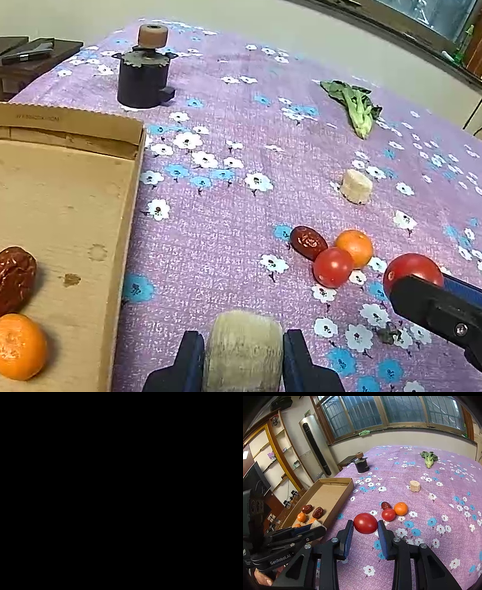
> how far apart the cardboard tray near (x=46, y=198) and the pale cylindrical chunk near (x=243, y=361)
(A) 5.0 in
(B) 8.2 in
B
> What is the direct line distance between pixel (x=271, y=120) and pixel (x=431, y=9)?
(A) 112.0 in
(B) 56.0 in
B
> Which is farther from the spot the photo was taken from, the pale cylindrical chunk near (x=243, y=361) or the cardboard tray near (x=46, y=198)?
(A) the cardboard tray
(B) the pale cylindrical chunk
A
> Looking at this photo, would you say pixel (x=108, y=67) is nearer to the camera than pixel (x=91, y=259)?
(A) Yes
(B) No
B
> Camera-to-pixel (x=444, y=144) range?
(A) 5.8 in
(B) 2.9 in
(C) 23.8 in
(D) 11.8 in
C
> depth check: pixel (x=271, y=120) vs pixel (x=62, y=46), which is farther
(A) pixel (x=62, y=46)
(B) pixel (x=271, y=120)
A
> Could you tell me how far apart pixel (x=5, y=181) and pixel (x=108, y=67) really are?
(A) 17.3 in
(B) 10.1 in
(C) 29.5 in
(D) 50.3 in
B
